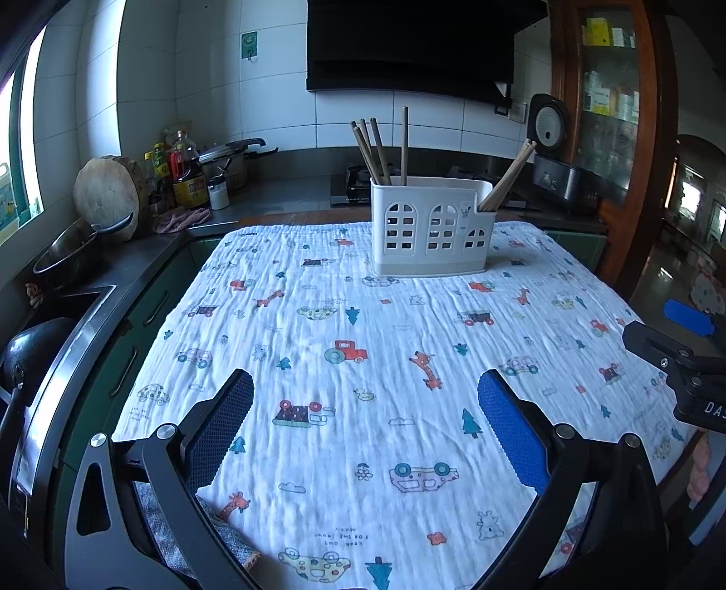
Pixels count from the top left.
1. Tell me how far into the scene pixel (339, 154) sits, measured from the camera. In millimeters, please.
1079 mm
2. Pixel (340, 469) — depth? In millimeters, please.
192 mm
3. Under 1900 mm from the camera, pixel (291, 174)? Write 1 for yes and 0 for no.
1
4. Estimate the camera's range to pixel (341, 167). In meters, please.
1.110 m
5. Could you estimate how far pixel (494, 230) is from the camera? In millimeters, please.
602 mm
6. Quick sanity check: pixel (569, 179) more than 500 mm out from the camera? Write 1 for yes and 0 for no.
1
